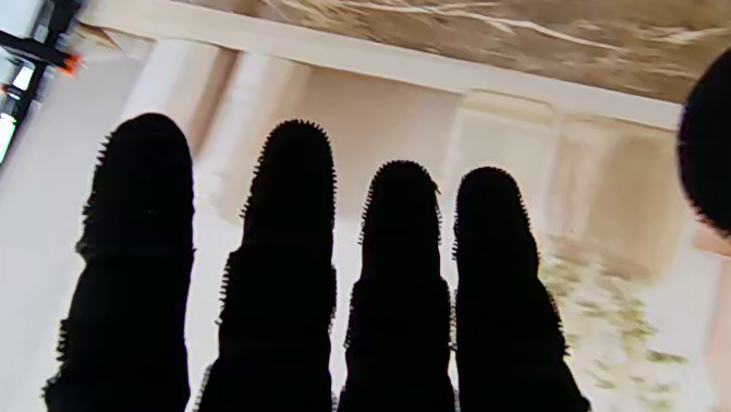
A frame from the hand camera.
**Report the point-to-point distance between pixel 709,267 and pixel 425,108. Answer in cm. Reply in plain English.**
They're about 23 centimetres apart.

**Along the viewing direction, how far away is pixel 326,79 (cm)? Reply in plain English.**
Approximately 52 centimetres.

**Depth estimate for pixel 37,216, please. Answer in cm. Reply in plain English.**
Estimated at 63 centimetres.

